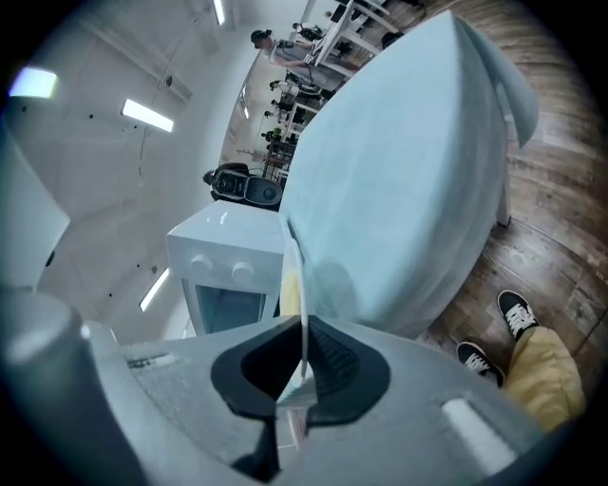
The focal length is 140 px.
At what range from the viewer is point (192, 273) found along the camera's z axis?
234 millimetres

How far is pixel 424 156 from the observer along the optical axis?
79 millimetres

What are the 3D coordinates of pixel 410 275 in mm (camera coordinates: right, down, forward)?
(75, 23, 88)

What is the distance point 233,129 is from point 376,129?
206.93 inches

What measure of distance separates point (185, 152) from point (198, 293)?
426.4 cm

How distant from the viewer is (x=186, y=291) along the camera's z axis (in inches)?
11.22

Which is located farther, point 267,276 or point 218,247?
point 267,276

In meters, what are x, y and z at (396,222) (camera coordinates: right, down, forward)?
(0.070, -0.016, 0.100)

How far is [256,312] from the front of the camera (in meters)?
0.575

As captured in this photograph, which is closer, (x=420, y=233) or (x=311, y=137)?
(x=420, y=233)

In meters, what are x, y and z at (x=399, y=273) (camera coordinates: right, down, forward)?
(0.068, 0.022, 0.092)

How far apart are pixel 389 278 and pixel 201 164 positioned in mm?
4338

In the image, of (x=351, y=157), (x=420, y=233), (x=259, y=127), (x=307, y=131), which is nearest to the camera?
(x=420, y=233)

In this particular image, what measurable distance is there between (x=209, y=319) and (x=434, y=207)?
60.5 cm

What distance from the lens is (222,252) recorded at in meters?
0.227

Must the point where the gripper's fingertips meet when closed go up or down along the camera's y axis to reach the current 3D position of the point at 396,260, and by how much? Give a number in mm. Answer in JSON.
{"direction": "up", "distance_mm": 41}

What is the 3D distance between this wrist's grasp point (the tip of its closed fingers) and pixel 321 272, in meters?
0.105

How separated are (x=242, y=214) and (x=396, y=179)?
38.0 cm

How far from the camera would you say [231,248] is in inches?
8.98

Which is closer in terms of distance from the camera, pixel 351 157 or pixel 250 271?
pixel 351 157

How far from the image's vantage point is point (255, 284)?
0.277m

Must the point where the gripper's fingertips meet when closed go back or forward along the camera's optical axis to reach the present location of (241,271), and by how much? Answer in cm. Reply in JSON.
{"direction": "forward", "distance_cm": 13.1}

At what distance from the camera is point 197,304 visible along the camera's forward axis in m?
0.310

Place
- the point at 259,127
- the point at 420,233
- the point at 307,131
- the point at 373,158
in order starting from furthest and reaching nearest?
the point at 259,127 > the point at 307,131 > the point at 373,158 > the point at 420,233

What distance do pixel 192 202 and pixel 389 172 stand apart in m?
4.421

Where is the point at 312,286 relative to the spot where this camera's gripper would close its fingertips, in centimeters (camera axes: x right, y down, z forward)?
(1.7, 1.6, 12.1)

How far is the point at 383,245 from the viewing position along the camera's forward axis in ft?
0.360
